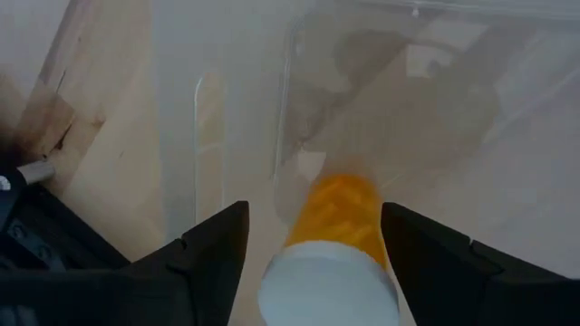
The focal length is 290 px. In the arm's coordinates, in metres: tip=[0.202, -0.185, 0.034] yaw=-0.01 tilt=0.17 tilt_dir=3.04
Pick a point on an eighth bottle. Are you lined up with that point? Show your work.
Eighth bottle: at (334, 244)
Where the gripper would land: (319, 217)
Gap right in the picture ≈ 0.007 m
Gap up in the picture ≈ 0.000 m
Picture right, in the arm's axes = (cos(yaw), sin(yaw)) = (cos(-0.01), sin(-0.01)) = (1.000, -0.010)
Picture up, in the arm's axes = (-sin(yaw), cos(yaw)) = (0.010, 1.000)
Move = gap right × picture right + gap up × picture up = 0.007 × (1.000, -0.010) + 0.000 × (0.010, 1.000) = (0.007, 0.000) m
Goal = tip + move = (0.202, -0.185) + (0.007, 0.000) = (0.209, -0.185) m
Distance to move = √(0.007² + 0.000²) = 0.007 m
Lined up (within 0.02 m)? 0.007 < 0.02, so yes
